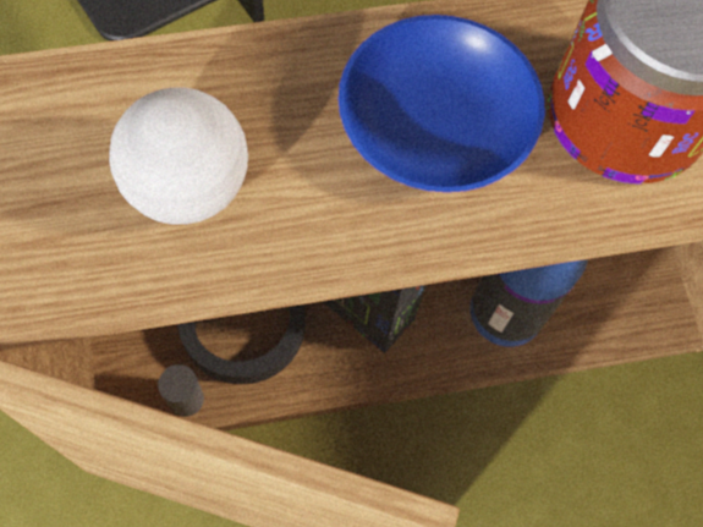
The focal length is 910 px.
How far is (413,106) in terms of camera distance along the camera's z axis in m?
0.498

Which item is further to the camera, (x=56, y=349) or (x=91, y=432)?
(x=56, y=349)

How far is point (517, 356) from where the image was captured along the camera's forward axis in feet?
2.404

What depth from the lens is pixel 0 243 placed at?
46.2cm

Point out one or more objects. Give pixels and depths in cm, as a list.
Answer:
- jar (662, 67): 40.2 cm
- ball (179, 155): 41.5 cm
- bowl (441, 103): 50.0 cm

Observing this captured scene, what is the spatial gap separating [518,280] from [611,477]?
0.205 m

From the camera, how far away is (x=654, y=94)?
1.365ft

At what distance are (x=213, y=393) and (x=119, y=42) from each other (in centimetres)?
30.2

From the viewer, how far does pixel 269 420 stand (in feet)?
2.332

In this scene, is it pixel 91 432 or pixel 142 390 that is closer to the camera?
pixel 91 432

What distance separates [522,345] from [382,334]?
4.82 inches

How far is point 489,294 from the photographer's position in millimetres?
675

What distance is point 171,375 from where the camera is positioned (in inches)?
26.20

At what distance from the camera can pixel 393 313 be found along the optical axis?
64.0 centimetres

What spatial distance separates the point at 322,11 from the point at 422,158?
0.434 m

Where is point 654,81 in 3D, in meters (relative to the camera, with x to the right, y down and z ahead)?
(0.135, -0.081, 0.410)

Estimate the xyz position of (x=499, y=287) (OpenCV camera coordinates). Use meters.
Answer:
(0.105, 0.017, 0.651)
